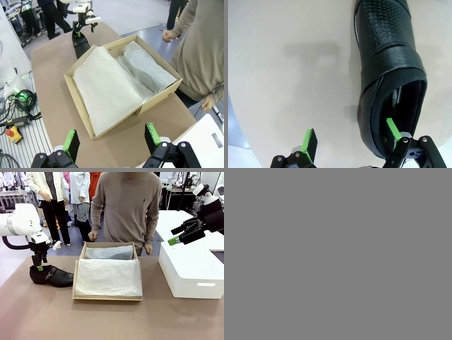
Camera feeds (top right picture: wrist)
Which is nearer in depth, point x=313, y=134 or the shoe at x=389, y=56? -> The shoe at x=389, y=56 is closest.
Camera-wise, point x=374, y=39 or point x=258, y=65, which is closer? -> Point x=374, y=39 sits closer.
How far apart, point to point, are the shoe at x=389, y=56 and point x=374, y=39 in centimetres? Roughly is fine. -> Straight line: 3 cm.
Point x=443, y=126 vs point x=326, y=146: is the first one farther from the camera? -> yes
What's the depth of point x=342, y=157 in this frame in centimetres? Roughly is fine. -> Looks like 25 cm.
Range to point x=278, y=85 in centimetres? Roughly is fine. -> 18 cm from the camera.
